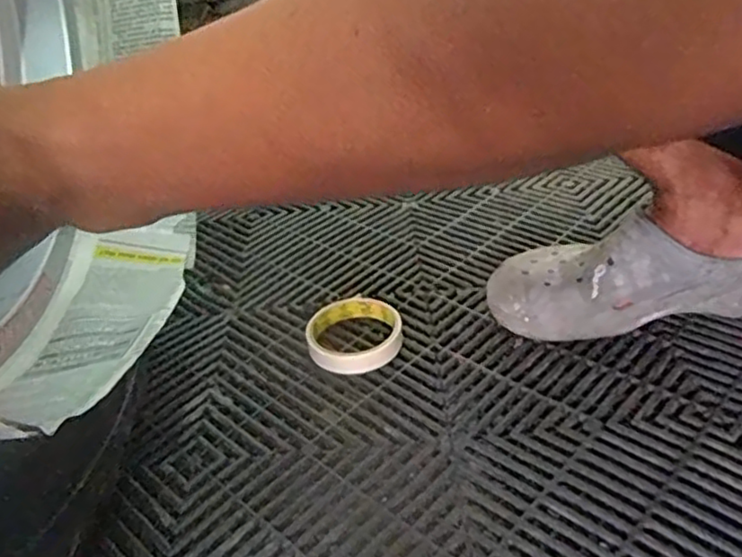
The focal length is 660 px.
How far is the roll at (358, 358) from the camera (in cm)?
62.6
